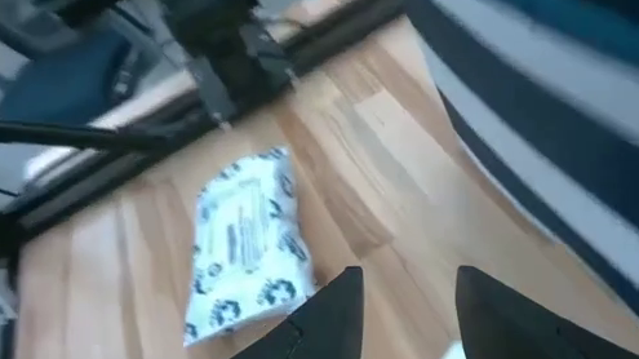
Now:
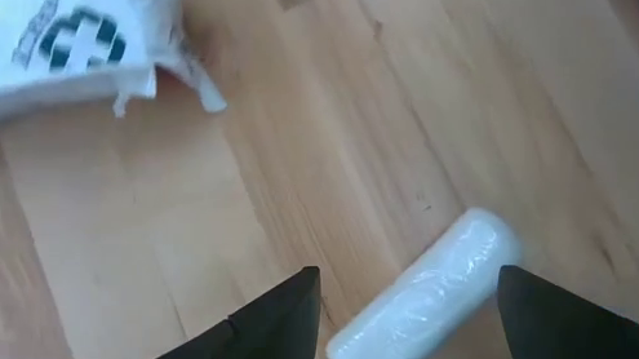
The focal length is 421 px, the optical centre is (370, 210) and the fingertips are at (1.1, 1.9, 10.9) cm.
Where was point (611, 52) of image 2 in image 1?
[522, 251]
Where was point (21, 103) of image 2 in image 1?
[250, 321]
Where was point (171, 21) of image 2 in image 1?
[311, 277]
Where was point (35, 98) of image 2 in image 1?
[257, 318]
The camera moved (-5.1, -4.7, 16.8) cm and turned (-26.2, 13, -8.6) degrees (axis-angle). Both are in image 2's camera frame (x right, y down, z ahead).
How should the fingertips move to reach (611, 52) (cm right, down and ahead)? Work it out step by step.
In image 1: (522, 251)
Lens distortion: small
Corrected for the turn = (522, 251) rotated by (26.2, -13, 8.6) degrees = (431, 70)
Parallax in x = 431 - 611 = -180 px
Pixels from centre = 431 - 370 = 61 px
Depth = (focal length * move right - pixels from centre * move ahead) / parallax = (421 * (-5.1) - 61 * 16.8) / (-180) = (-2147.1 - 1024.8) / (-180) = -3171.9 / (-180) = 17.6 cm
Right of the camera ≈ 10.2 cm
Down from the camera ≈ -6.7 cm
From the fingertips = (right, down, depth) - fingertips = (10.2, -6.7, 17.6) - (1.1, 1.9, 10.9) = (9.1, -8.6, 6.7) cm
Is that point where the fingertips would close? no
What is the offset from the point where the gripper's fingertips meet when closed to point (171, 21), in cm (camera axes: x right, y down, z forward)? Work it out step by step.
In image 1: (311, 277)
Lens distortion: small
Corrected for the turn = (311, 277) rotated by (26.2, -13, 8.6) degrees = (208, 59)
Parallax in y = 59 - 21 = 38 px
Pixels from centre = 59 - 210 = -151 px
Depth = (focal length * move down - pixels from centre * move ahead) / parallax = (421 * (-4.7) - (-151) * 16.8) / 38 = (-1978.7 - (-2536.8)) / 38 = 558.1 / 38 = 14.7 cm
Right of the camera = (x - centre x) * depth / focal length = (171 - 370) * 14.7 / 421 = -6.9 cm
Down from the camera = (y - centre y) * depth / focal length = (21 - 210) * 14.7 / 421 = -6.6 cm
From the fingertips = (right, down, depth) - fingertips = (-6.9, -6.6, 14.7) - (1.1, 1.9, 10.9) = (-8.0, -8.5, 3.8) cm
Is that point where the fingertips would close? no
